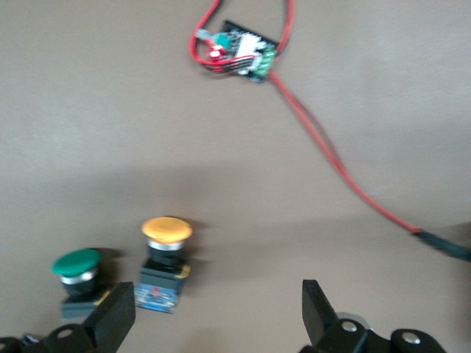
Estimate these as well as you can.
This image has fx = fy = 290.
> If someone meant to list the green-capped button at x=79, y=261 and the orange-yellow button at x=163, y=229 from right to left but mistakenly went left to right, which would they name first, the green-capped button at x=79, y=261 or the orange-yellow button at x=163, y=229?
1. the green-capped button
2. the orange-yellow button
1
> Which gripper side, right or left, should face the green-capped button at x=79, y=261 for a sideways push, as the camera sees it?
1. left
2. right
1
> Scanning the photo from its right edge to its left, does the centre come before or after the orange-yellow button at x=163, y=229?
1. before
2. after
1
